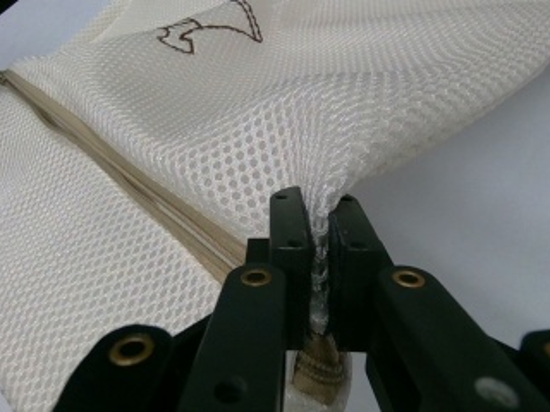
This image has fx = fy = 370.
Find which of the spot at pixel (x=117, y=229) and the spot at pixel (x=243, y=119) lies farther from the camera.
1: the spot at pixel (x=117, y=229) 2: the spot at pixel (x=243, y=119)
1

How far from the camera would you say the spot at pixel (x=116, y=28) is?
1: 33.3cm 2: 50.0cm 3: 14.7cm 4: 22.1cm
1

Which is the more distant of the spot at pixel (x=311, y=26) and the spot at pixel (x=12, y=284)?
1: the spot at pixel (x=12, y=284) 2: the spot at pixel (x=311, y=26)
2

